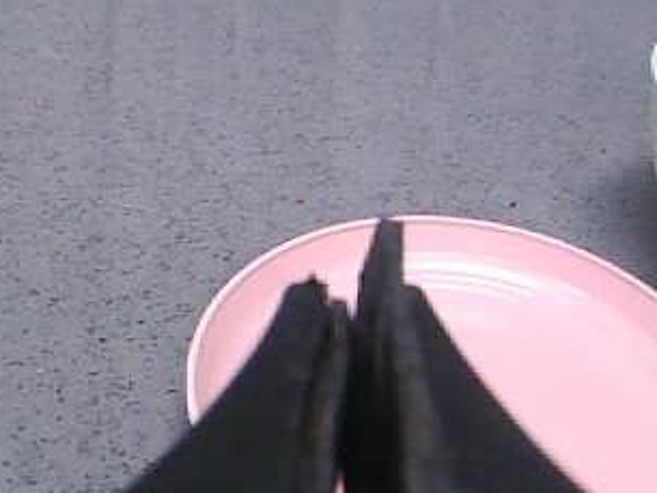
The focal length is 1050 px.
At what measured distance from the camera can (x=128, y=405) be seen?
39.3 cm

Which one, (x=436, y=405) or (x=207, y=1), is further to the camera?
(x=207, y=1)

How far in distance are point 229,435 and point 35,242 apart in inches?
15.90

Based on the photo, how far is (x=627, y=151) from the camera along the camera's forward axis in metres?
0.580

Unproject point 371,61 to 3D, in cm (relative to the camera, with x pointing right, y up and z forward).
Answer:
(2.7, 11.6, 65.6)

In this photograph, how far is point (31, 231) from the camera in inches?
18.83

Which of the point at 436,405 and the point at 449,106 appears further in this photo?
the point at 449,106

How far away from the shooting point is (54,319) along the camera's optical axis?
0.430 m

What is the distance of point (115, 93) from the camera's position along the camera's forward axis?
59.2 centimetres

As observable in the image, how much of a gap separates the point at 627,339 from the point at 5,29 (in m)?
0.429

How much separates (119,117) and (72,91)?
39 millimetres

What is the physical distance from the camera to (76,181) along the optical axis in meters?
0.514

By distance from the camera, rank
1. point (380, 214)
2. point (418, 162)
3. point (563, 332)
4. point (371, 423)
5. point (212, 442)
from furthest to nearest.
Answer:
point (418, 162) > point (380, 214) > point (563, 332) > point (371, 423) > point (212, 442)

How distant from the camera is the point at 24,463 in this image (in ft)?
1.213

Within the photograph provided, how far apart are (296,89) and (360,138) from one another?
0.066 metres

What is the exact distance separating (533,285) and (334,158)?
0.147 metres

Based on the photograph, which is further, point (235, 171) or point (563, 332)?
point (235, 171)

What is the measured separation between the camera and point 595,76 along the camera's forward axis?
662 mm

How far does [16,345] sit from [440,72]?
332 mm

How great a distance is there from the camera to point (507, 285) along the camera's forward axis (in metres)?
0.448

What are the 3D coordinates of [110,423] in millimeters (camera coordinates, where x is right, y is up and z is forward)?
(-76, -61, 386)

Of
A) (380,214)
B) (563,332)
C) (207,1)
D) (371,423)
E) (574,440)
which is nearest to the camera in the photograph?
(371,423)

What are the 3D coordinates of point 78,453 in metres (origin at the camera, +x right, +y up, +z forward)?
(-0.084, -0.069, 0.374)
